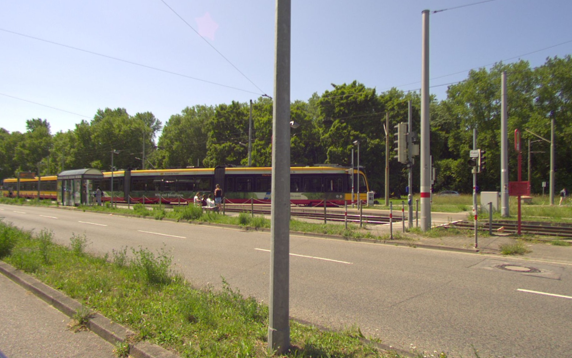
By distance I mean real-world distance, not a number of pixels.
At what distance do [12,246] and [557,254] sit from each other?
12.2m

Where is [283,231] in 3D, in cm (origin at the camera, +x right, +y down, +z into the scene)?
(-10, 189, 1334)

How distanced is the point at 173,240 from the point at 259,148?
4086 cm

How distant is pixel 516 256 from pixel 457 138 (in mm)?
62607

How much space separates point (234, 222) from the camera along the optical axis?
15.6 m

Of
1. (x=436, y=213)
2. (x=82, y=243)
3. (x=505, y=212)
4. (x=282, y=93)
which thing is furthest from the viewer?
(x=436, y=213)

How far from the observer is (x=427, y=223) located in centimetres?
1652

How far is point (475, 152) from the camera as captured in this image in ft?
60.2

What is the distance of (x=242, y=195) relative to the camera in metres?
30.8

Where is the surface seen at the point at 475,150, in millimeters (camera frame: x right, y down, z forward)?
(9655, -1414, 18362)

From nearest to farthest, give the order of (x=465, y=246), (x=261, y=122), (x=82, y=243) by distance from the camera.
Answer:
(x=465, y=246)
(x=82, y=243)
(x=261, y=122)

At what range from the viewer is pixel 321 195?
29372mm

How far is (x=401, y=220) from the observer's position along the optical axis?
1916cm

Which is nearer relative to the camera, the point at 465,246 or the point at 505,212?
the point at 465,246

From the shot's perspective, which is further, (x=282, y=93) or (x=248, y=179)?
(x=248, y=179)

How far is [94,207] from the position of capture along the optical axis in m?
25.4

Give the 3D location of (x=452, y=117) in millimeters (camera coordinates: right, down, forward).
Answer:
(32255, -11587, 70039)

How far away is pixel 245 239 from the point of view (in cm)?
1174

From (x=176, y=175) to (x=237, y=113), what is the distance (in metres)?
26.5

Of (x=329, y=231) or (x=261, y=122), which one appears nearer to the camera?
(x=329, y=231)

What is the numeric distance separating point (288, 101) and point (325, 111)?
47963mm

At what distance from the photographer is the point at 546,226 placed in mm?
15106

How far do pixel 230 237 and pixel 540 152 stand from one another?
6379 cm
